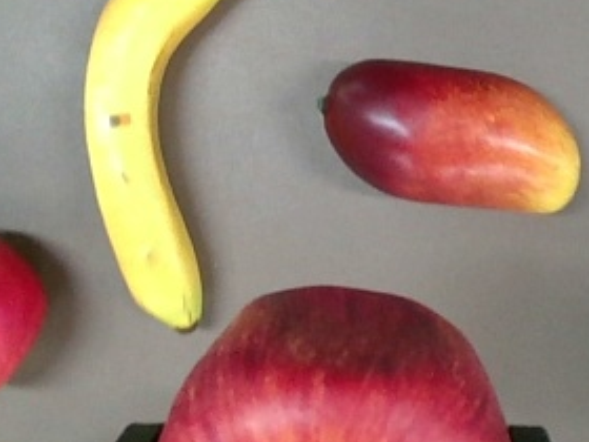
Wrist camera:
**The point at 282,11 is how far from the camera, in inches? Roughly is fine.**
16

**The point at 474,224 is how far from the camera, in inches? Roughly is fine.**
16

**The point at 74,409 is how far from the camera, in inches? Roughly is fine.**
18

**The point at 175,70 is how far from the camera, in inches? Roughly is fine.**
17

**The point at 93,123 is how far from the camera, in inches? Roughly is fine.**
15

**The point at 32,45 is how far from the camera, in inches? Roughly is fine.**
17

